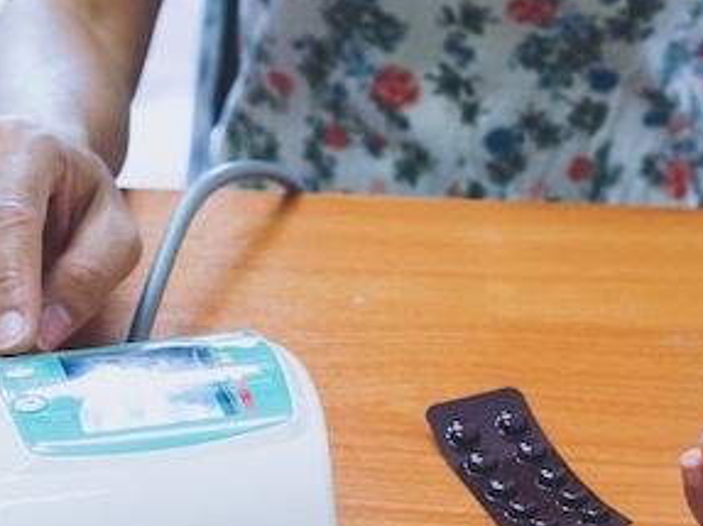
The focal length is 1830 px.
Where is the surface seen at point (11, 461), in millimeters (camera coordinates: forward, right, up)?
(609, -111, -65)

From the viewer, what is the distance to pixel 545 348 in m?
0.82

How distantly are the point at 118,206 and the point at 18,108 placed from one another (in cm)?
12

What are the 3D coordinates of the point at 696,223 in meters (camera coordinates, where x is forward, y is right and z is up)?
(0.92, 0.17, 0.02)

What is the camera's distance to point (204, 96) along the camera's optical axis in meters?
1.26

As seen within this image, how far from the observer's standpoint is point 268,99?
122cm

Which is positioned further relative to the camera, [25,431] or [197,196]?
[197,196]

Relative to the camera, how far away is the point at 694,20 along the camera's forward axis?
3.90 feet

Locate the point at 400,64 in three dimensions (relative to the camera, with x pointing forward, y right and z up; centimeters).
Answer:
(117, 3, 13)

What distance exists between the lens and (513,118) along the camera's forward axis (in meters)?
1.18

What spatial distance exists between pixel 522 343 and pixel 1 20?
1.16 ft

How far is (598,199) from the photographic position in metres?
1.22

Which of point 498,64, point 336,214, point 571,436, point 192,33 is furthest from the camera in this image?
point 192,33

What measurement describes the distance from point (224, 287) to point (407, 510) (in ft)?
0.60

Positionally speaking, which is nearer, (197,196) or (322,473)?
(322,473)

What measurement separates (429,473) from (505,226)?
202mm

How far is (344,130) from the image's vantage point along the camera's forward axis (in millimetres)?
1212

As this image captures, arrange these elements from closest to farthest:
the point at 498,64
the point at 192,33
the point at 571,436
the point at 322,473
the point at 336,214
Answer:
1. the point at 322,473
2. the point at 571,436
3. the point at 336,214
4. the point at 498,64
5. the point at 192,33

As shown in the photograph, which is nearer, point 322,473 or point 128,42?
point 322,473

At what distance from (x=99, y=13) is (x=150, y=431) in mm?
446

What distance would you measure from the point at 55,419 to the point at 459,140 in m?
0.60

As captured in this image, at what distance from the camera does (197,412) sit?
63cm

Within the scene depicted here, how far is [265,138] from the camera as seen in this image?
1232mm
